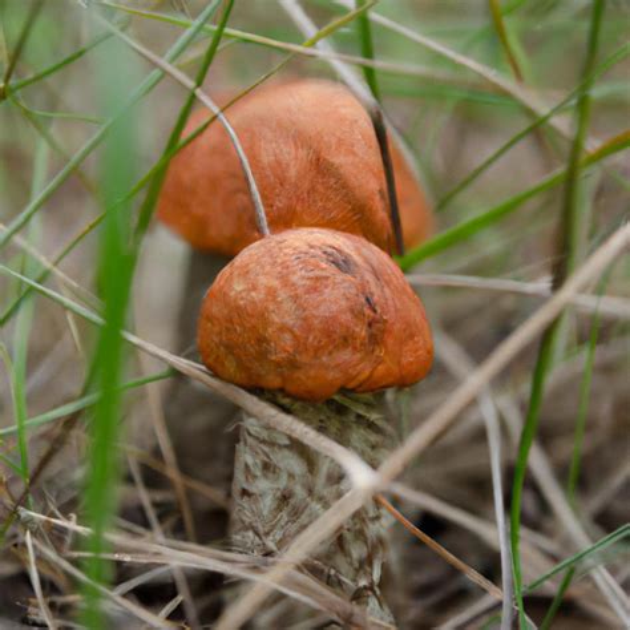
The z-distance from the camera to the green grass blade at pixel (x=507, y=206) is 265 mm.
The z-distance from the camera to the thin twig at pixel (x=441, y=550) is 250 mm.
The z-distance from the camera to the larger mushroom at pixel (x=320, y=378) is 246 mm.
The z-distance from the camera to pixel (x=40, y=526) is 256 mm.
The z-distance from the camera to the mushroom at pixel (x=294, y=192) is 279 mm.
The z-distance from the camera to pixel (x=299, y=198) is 278 mm.
